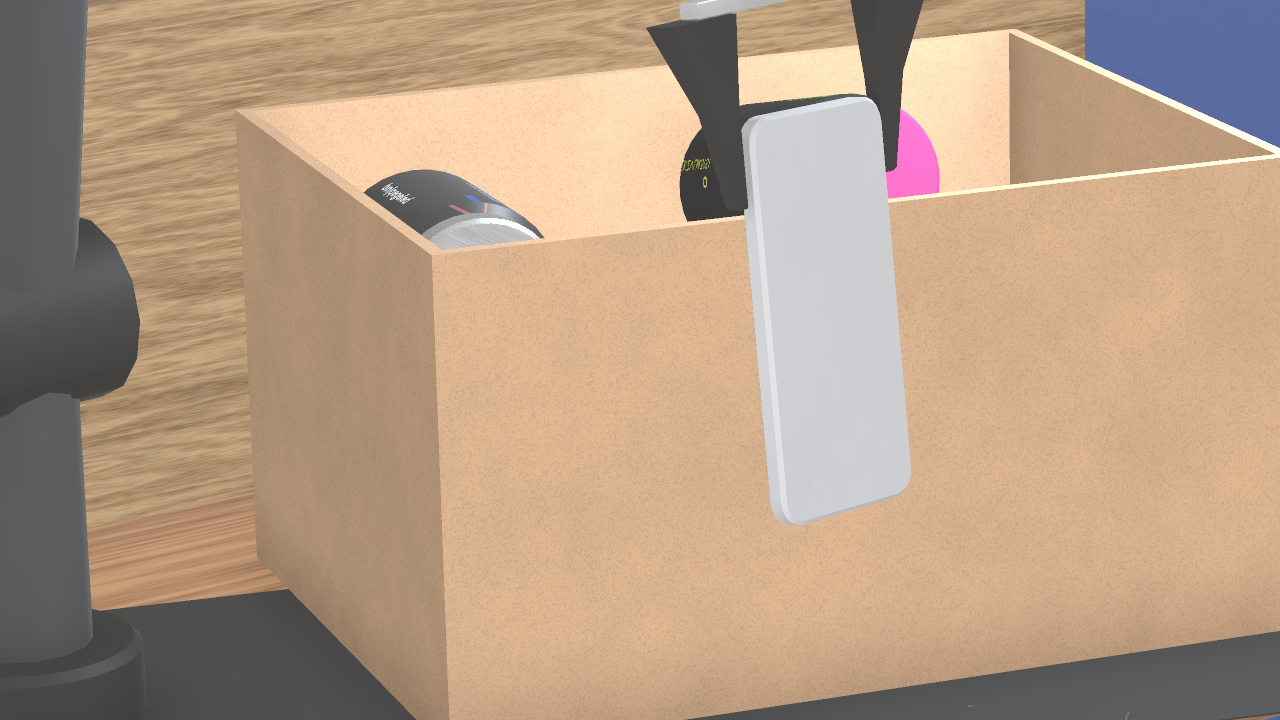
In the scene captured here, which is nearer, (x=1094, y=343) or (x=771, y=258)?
(x=771, y=258)

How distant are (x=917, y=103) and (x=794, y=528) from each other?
14.32 inches

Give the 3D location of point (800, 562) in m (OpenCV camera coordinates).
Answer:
(0.070, 0.088, 2.177)

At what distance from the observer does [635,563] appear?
2.150 m

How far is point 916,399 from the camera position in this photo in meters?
2.177

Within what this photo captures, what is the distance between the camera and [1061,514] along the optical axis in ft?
7.271

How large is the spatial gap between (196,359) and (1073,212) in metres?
0.674

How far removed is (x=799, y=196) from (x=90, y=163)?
37.81 inches

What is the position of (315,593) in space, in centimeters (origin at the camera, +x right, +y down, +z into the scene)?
(-15.0, 10.8, 232.0)

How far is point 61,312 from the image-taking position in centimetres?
212.8

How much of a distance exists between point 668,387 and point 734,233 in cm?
7.1

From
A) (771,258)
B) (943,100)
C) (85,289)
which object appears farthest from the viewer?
(943,100)

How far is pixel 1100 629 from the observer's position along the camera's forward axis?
7.341ft

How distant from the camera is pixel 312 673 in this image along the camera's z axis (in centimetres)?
224.8

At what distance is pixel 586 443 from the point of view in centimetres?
212.8

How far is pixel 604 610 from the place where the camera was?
84.66 inches
